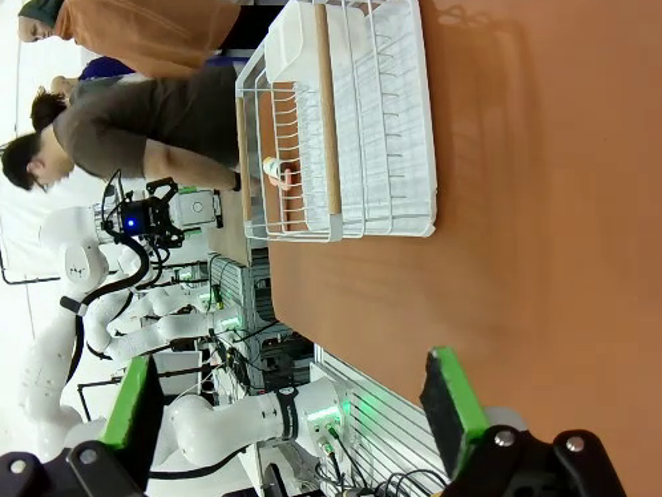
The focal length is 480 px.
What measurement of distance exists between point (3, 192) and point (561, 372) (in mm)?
3152

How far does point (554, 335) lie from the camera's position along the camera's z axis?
427 mm

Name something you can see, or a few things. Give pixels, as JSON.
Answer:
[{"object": "rack", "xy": [344, 118]}]

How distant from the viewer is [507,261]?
48.9 cm

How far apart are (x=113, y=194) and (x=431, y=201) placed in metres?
0.734

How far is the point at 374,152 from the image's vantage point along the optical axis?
0.729 m

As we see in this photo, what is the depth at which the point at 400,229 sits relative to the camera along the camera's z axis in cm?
67.8

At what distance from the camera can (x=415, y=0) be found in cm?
57.1

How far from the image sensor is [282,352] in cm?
219.5

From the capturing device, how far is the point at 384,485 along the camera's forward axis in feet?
3.097

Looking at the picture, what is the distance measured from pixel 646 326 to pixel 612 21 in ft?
0.818

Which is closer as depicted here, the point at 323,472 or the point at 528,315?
the point at 528,315

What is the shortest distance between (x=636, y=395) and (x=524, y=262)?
0.590ft

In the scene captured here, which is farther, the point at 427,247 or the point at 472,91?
the point at 427,247

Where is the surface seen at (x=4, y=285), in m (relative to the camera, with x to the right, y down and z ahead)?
(-2.066, 0.238, 2.561)

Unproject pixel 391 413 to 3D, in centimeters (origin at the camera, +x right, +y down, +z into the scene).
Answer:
(12.5, 33.2, 92.7)

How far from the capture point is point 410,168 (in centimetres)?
64.2

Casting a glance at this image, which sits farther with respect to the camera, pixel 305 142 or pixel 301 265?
pixel 301 265
